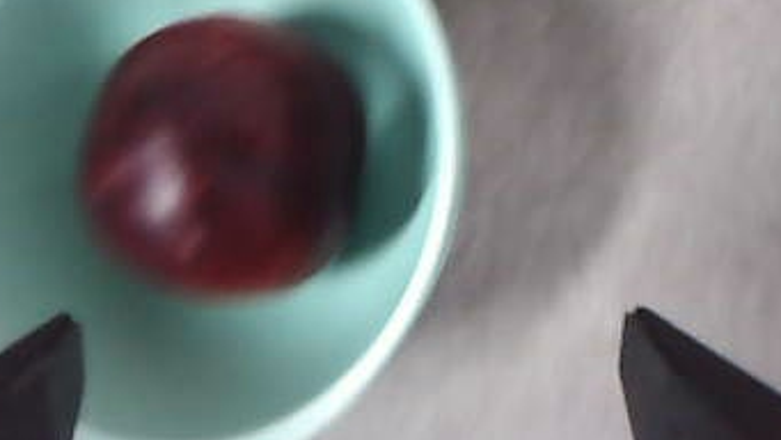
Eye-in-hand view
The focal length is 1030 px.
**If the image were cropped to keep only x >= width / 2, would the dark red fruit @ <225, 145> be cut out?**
yes

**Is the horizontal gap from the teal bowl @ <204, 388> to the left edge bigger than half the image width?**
no

